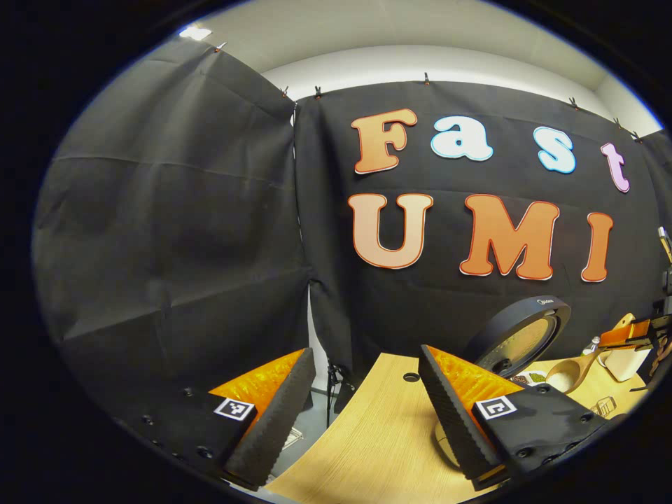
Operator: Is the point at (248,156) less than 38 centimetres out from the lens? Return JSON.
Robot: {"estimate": false}
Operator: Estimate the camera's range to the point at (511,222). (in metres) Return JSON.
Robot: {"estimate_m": 0.569}
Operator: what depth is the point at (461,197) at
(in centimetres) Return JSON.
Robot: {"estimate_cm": 65.4}
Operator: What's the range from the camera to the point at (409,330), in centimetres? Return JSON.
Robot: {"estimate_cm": 81.9}
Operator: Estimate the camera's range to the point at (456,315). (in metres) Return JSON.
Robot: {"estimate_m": 0.703}
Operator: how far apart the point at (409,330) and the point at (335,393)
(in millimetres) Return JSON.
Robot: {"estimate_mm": 728}
